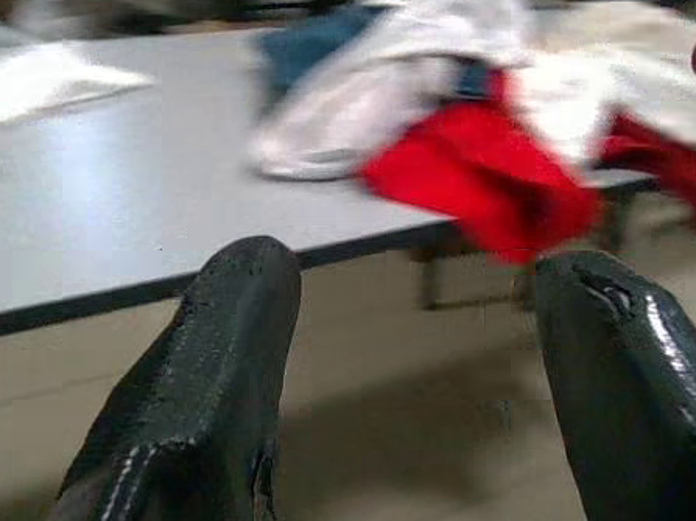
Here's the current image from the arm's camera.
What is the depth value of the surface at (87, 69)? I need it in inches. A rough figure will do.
29
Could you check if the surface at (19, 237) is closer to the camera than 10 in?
No.
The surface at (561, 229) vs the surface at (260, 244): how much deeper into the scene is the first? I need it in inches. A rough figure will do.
13
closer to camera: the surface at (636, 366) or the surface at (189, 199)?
surface at (636, 366)
